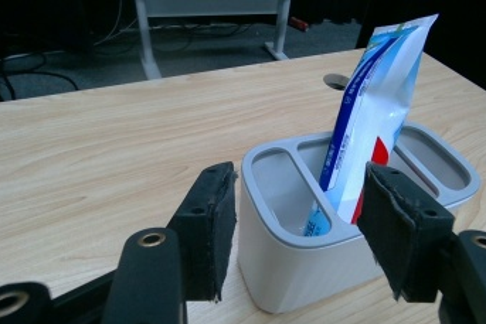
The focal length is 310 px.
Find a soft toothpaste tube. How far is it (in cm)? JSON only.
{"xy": [379, 91], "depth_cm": 18.7}
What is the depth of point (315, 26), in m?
2.228
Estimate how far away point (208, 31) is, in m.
1.923
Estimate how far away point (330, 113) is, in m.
0.424
